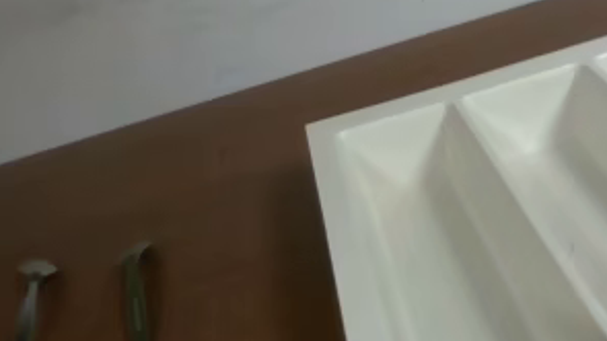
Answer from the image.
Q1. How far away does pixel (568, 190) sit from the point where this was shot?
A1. Its depth is about 379 millimeters.

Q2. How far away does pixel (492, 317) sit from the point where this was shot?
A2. Its depth is about 315 millimeters.

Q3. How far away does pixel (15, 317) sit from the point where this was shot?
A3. Its depth is about 426 millimeters.

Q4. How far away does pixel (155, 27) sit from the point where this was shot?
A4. Its depth is about 590 millimeters.

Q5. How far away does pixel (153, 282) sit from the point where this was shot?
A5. Its depth is about 416 millimeters.

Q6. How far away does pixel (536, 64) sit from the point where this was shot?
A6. Its depth is about 400 millimeters.

